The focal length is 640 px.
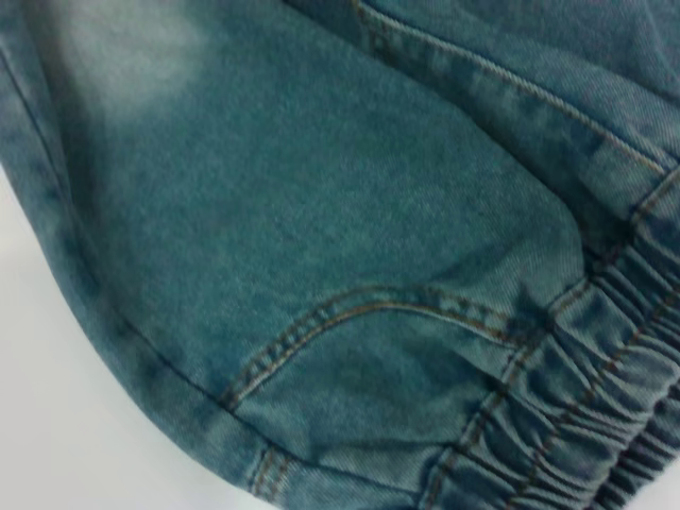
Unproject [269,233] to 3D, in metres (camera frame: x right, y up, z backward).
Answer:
(-0.043, 0.013, -0.354)

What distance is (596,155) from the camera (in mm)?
302

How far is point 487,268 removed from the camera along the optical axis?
31.7cm

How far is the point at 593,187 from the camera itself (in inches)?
12.00

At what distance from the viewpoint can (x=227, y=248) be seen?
36.0cm

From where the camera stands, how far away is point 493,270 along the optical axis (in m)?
0.32

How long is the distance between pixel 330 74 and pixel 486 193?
4.17 inches

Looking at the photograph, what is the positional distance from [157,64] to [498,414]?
26.2cm

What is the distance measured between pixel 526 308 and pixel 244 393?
0.517 feet

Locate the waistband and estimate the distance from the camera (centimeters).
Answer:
[573,415], 29.3 centimeters

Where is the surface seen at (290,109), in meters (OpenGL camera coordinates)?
(-0.031, 0.081, -0.353)

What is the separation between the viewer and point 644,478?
11.51 inches

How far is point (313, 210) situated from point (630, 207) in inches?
6.15

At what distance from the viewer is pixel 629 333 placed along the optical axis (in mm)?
286

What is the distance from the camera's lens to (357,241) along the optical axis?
34.2cm
